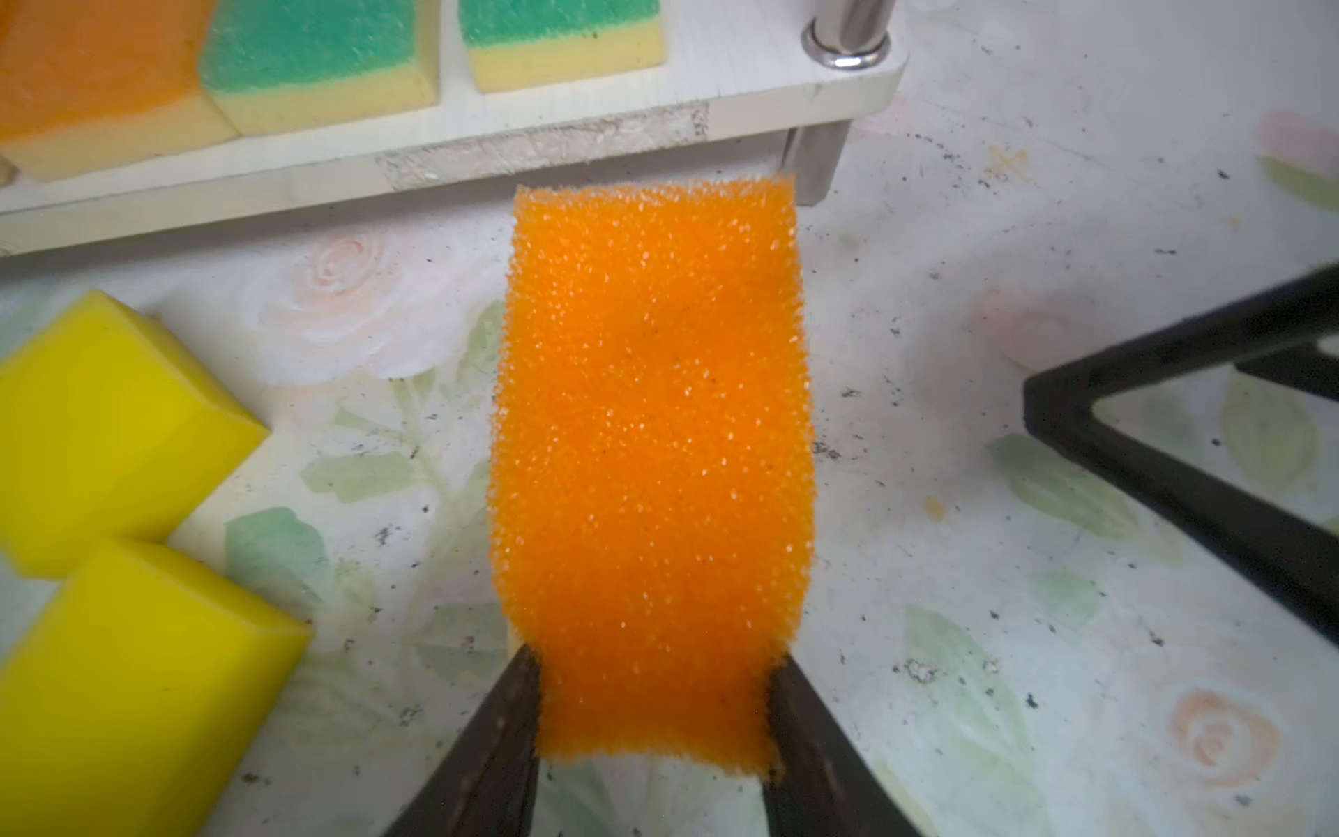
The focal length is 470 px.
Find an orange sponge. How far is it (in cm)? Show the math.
Position in the image: (653, 448)
Endpoints: (490, 486), (813, 475)
Apparent size = sqrt((813 - 490)**2 + (486 - 475)**2) = 323 px
Actual size ~ 6.8 cm
Depth = focal length * actual size / apparent size = 470 * 6.8 / 323 = 9.9 cm
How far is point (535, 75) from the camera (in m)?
0.17
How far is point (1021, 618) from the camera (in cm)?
15.7
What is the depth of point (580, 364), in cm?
10.4
